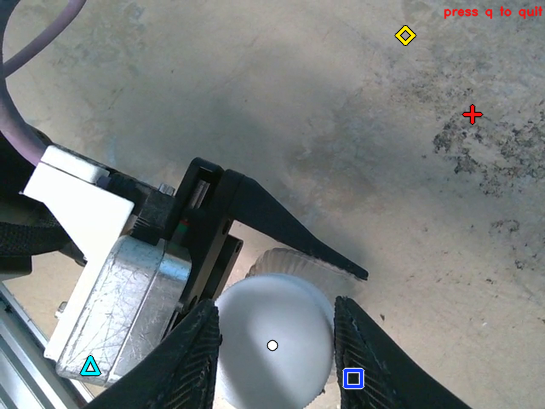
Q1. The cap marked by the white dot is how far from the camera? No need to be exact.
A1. approx. 10 cm

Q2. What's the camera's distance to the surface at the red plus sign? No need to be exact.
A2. approx. 29 cm

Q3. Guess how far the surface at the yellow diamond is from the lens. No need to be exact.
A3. approx. 32 cm

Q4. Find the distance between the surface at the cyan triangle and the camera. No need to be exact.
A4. approx. 9 cm

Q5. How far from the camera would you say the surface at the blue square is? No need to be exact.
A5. approx. 8 cm

